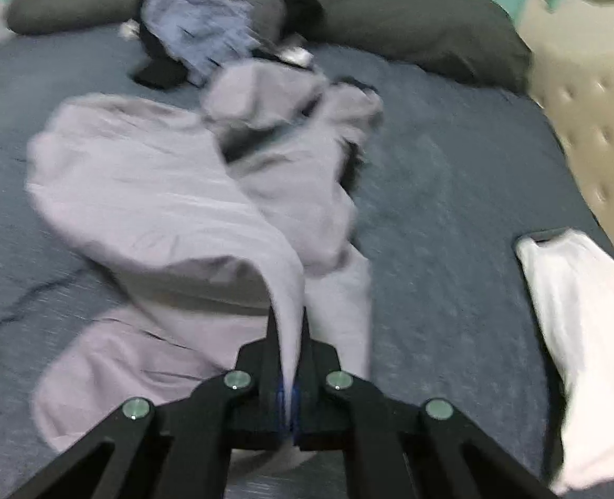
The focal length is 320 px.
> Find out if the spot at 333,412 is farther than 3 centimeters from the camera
yes
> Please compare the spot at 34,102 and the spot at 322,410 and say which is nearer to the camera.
the spot at 322,410
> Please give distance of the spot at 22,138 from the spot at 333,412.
~74.8 centimeters
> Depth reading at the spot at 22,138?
~44.4 centimeters
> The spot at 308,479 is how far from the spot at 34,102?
~92.6 centimeters
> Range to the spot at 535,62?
~61.3 centimeters
